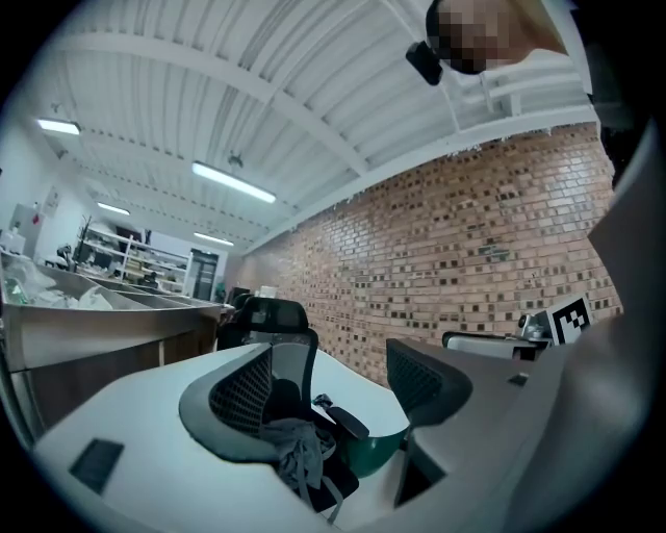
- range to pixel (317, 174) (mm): 2175
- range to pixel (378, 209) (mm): 1548
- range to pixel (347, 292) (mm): 1600
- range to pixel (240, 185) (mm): 1824
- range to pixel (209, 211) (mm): 3304
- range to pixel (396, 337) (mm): 1107
